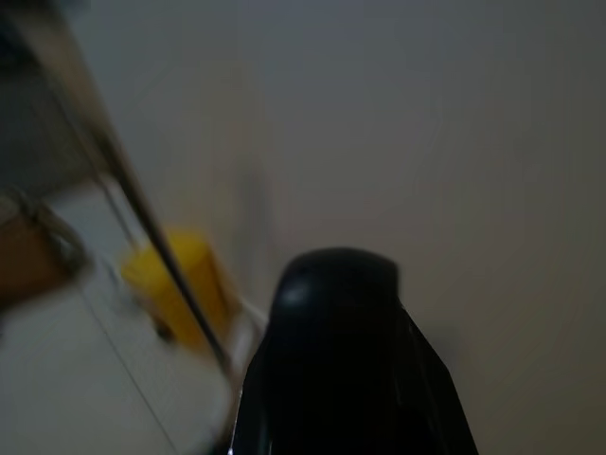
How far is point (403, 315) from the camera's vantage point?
8.1cm

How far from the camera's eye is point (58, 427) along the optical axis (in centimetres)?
83.5

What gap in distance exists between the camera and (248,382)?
78 millimetres

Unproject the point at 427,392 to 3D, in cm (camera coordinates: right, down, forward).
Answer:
(2.3, 3.1, 6.9)

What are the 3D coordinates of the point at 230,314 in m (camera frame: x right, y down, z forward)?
(-0.161, 0.204, 0.860)

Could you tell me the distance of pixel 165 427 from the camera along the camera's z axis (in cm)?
81.7

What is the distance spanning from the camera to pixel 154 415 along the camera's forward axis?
832mm

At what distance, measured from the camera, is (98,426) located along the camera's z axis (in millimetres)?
830

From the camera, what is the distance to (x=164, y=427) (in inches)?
32.22

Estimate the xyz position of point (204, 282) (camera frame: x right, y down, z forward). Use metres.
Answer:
(-0.211, 0.127, 0.824)

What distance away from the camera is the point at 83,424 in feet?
2.742

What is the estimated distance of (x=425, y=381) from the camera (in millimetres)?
71
